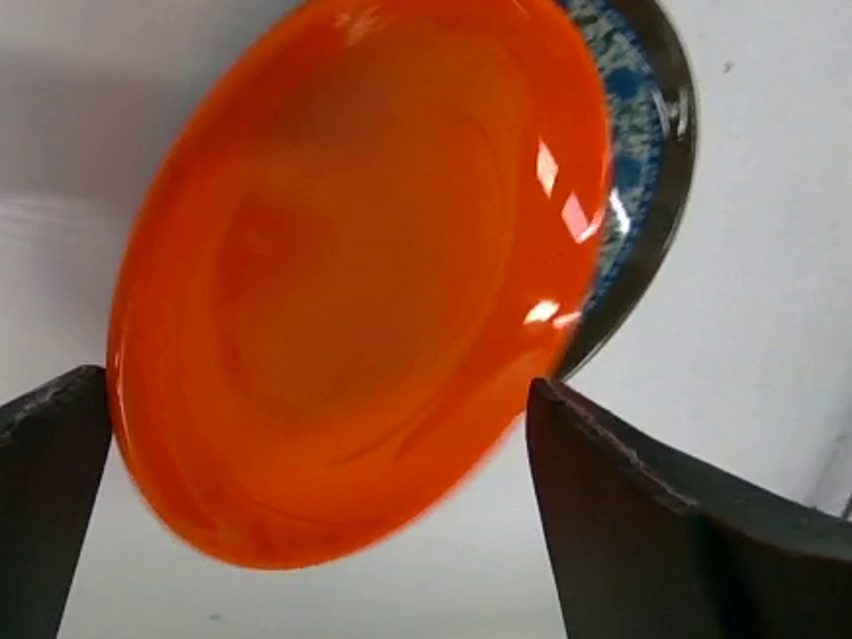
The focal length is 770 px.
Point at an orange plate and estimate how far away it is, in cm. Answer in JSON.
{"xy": [357, 269], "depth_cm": 19.8}
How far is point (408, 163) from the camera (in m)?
0.19
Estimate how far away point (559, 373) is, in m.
0.25
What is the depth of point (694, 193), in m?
0.25
